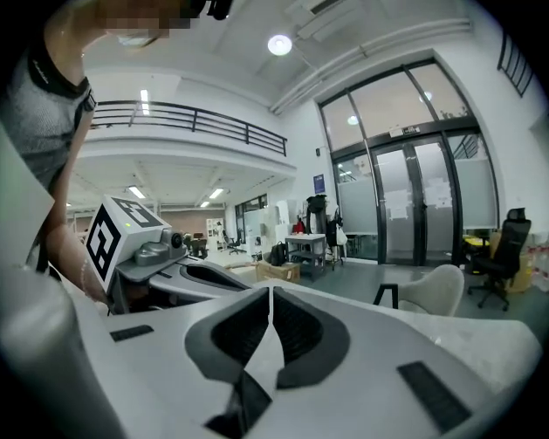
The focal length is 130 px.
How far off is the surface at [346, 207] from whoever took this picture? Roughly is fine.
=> 284 centimetres.
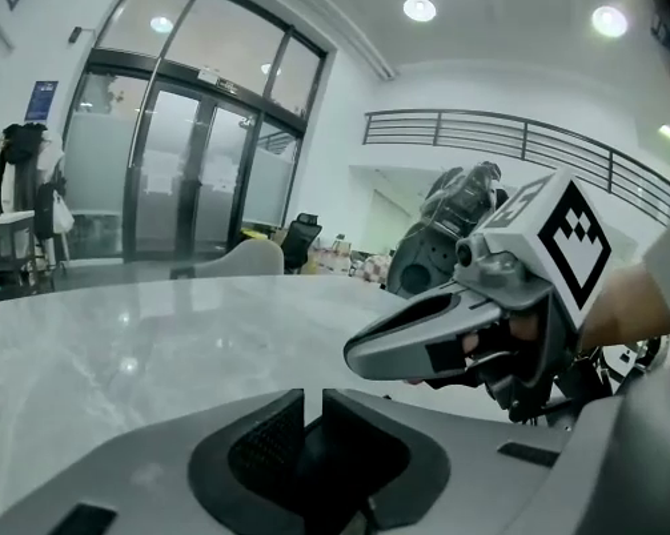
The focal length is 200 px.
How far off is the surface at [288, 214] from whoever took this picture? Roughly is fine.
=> 350 centimetres.
